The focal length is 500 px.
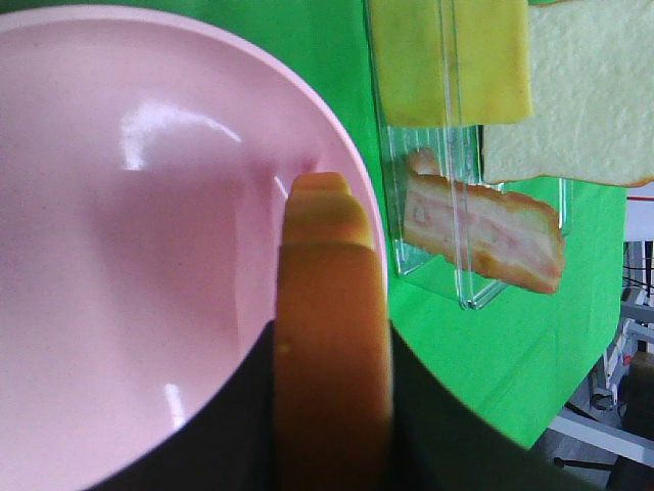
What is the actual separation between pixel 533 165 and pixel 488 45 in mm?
132

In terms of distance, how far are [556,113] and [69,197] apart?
26.4 cm

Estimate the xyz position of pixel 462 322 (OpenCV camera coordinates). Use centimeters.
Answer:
(9.6, 6.9, 35.3)

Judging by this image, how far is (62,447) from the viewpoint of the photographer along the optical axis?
16.1cm

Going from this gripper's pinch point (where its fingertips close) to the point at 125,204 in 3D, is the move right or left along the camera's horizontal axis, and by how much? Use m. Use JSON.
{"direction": "left", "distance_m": 0.065}

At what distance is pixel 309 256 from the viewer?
0.085 metres

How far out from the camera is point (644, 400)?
3.161m

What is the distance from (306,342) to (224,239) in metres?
0.123

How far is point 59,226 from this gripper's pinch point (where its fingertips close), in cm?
9.1

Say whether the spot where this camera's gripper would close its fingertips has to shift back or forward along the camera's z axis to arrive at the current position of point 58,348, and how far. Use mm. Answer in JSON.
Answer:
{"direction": "forward", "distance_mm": 37}

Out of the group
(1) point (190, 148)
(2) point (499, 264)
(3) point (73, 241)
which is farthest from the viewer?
(2) point (499, 264)

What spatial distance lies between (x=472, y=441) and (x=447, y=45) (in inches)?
7.32

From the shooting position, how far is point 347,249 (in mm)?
87

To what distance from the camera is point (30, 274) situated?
0.149 meters

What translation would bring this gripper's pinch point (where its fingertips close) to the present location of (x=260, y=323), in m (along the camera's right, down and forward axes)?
(-0.027, 0.010, 0.091)

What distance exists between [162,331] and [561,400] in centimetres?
47.0

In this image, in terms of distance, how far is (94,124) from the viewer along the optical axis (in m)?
0.153

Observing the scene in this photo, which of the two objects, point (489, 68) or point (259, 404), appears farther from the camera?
point (489, 68)

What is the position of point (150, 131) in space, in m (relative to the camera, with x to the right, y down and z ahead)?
(-0.057, -0.030, 0.166)

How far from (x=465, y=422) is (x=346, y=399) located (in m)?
0.018

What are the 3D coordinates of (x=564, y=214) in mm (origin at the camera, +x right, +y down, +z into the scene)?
(159, -6, 338)

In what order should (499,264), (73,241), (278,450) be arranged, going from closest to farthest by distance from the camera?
(278,450), (73,241), (499,264)

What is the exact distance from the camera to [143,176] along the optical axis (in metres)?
0.168

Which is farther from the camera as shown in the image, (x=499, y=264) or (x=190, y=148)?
(x=499, y=264)

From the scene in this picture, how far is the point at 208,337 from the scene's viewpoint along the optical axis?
0.195 m

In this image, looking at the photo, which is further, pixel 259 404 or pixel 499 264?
pixel 499 264

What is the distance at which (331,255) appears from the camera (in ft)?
0.280
